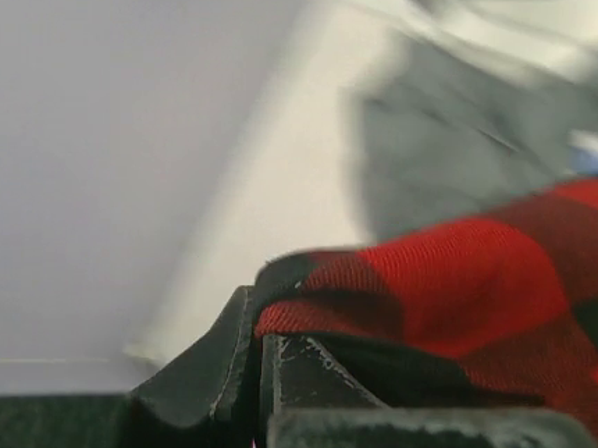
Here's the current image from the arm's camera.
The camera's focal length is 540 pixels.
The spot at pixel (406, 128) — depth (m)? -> Roughly 0.562m from the viewpoint.
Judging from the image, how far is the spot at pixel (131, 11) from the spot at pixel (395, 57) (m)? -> About 0.304m apart.
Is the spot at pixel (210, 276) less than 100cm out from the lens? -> Yes.
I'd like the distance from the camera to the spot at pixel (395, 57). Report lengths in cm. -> The camera is 59.6cm from the spot at pixel (395, 57).
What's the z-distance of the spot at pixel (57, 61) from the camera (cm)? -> Roughly 57.6cm from the viewpoint.
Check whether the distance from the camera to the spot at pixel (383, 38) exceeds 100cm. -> No.
